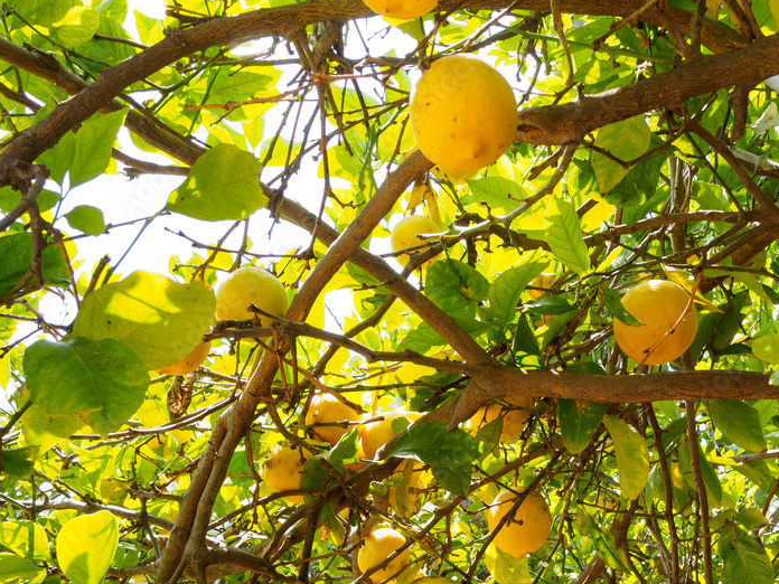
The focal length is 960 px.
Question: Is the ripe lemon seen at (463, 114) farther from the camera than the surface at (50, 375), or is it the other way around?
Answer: The more distant is the ripe lemon seen at (463, 114).

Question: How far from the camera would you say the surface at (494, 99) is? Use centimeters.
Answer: 68.4 cm or so.

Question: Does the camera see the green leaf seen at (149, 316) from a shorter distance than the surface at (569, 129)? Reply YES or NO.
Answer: YES

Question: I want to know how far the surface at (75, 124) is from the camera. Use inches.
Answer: It's roughly 24.5 in from the lens.

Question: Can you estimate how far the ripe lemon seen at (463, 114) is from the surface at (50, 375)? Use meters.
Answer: roughly 0.333 m

